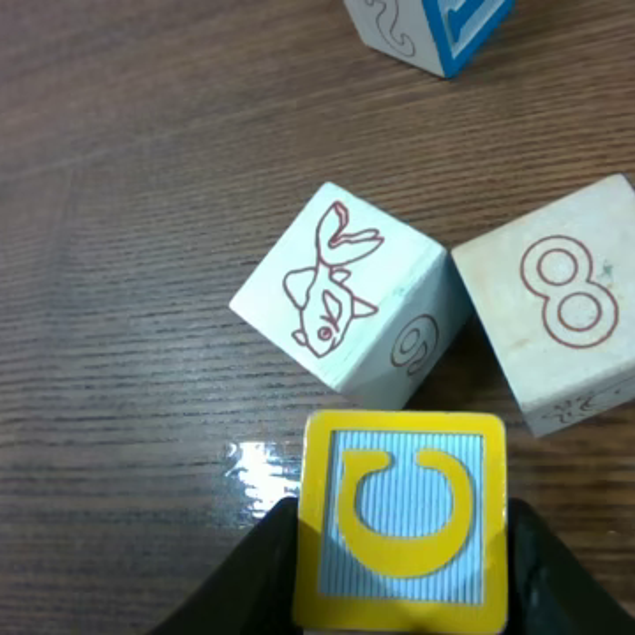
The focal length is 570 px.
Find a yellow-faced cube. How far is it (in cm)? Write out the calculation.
Position in the image: (403, 494)
Endpoints: (300, 520), (505, 524)
Span in pixels = sqrt((505 - 300)^2 + (524 - 520)^2) = 205 px
Physical span: about 2.9 cm
Depth = focal length * physical span / span in pixels = 570 * 2.9 / 205 = 8.1 cm
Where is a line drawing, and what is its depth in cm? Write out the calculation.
Position in the image: (328, 306)
Endpoints: (300, 342), (372, 227)
Span in pixels = sqrt((372 - 300)^2 + (342 - 227)^2) = 136 px
Physical span: about 2.4 cm
Depth = focal length * physical span / span in pixels = 570 * 2.4 / 136 = 10.1 cm
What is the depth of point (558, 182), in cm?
12.7
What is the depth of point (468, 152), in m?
0.14
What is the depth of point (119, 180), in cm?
17.0
